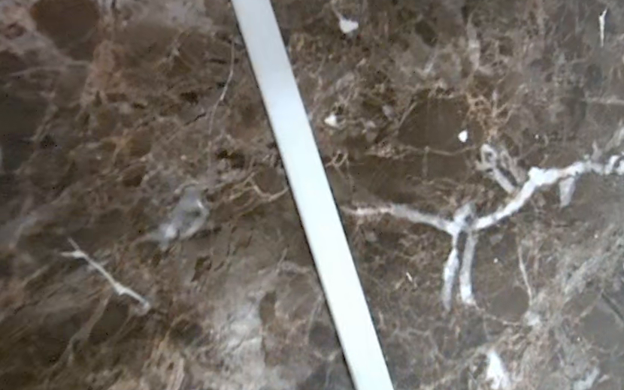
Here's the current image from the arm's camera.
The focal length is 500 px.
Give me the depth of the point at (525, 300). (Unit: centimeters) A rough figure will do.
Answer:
19
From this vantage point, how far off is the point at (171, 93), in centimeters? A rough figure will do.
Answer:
13
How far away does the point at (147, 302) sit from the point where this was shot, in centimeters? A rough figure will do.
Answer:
13
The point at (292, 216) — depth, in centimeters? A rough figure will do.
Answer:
15
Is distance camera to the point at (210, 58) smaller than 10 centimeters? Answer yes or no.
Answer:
No.
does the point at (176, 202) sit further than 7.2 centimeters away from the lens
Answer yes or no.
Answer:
Yes.
